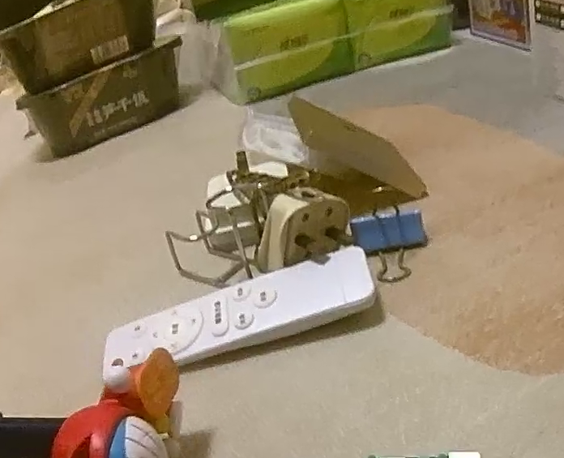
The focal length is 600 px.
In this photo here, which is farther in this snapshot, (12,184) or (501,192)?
(12,184)

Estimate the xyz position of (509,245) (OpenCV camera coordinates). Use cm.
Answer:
(12.3, 0.7, 31.5)

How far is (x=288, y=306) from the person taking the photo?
288 millimetres

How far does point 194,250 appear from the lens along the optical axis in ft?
1.30

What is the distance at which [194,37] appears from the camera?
72.1cm

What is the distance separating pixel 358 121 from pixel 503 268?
0.26 m

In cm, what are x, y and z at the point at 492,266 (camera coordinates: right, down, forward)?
(10.8, 1.8, 30.1)

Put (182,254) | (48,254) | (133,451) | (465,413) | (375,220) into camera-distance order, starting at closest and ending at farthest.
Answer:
(133,451) → (465,413) → (375,220) → (182,254) → (48,254)

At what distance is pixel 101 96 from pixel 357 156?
393 millimetres

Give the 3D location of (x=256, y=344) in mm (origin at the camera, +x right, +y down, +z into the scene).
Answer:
(-13, 54, 288)

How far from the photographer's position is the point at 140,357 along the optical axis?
0.974 ft

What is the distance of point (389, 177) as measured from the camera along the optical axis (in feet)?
1.25

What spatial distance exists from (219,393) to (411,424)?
0.09m

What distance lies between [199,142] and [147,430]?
0.41 meters

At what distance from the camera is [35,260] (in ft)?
1.52

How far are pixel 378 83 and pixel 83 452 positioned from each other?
50.2 cm

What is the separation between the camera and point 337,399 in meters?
0.25

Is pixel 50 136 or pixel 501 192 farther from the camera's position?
pixel 50 136

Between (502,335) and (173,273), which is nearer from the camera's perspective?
(502,335)

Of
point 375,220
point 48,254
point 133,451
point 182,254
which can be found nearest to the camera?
point 133,451

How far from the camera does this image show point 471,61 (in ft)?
2.03

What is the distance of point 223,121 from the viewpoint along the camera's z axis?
24.25 inches

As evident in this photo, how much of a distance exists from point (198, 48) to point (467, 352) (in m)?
0.57
